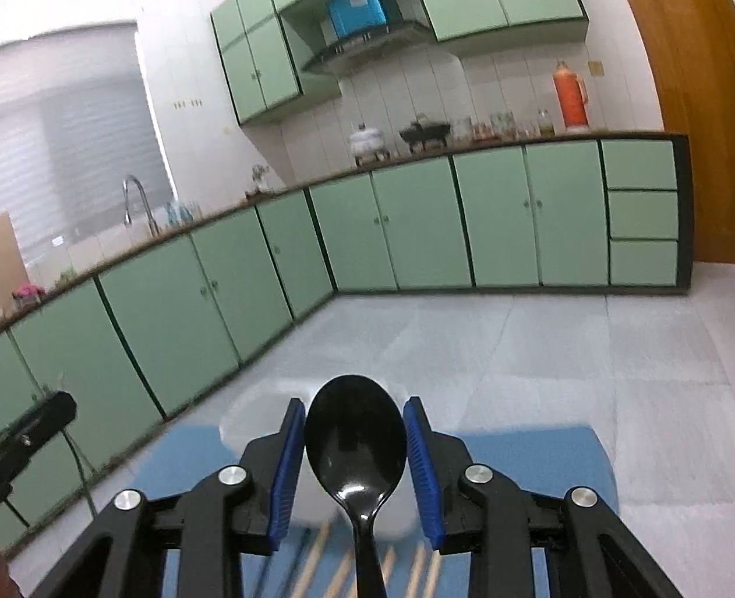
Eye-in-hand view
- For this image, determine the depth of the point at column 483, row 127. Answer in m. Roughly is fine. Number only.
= 1.6
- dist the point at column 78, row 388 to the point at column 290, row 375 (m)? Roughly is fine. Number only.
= 1.0
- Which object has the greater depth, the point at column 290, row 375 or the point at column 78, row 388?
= point at column 290, row 375
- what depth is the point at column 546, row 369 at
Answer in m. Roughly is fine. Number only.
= 1.2
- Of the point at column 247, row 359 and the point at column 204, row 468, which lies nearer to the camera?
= point at column 204, row 468
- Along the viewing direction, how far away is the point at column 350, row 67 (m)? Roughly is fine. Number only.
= 2.0
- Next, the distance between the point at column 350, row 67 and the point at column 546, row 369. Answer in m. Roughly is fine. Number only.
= 2.1
